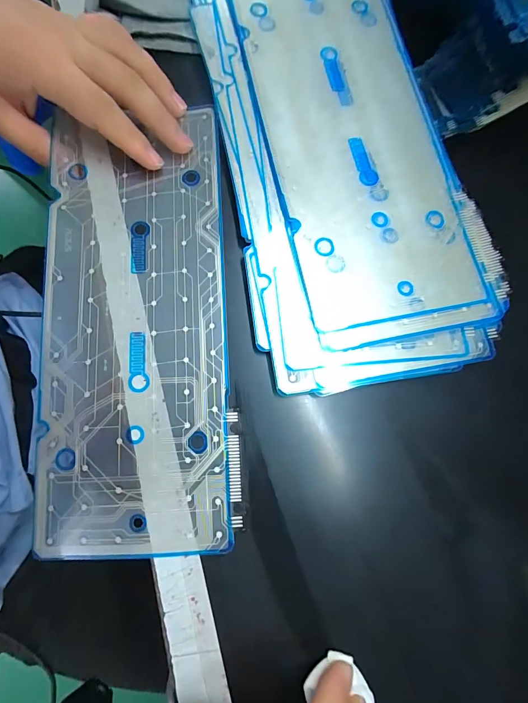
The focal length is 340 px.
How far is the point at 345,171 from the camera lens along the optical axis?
22.5 centimetres

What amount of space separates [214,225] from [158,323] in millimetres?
75

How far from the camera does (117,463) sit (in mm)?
183

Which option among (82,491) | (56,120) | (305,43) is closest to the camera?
(82,491)

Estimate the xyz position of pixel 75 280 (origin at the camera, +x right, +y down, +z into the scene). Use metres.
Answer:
(-0.117, -0.044, 0.202)

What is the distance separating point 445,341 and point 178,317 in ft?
0.52

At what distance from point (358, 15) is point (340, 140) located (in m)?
0.11

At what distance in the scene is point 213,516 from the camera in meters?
0.18

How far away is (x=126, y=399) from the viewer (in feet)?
0.62

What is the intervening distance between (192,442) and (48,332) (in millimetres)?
107

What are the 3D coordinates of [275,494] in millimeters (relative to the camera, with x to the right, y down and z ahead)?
(5, 81, 197)

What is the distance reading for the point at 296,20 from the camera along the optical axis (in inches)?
9.72

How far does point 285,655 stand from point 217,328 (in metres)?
0.17

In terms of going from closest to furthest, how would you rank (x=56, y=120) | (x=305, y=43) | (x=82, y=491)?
(x=82, y=491) < (x=56, y=120) < (x=305, y=43)

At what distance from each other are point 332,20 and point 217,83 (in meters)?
0.10

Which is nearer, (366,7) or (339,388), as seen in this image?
(339,388)

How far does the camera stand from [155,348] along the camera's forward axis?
0.652 feet

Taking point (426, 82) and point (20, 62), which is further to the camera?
point (426, 82)

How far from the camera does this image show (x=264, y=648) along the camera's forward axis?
17.4 centimetres

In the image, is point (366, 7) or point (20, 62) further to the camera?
point (366, 7)

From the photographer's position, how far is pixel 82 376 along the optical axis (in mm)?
191

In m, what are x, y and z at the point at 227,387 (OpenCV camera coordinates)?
(-0.022, 0.021, 0.201)

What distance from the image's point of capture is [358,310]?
204 millimetres
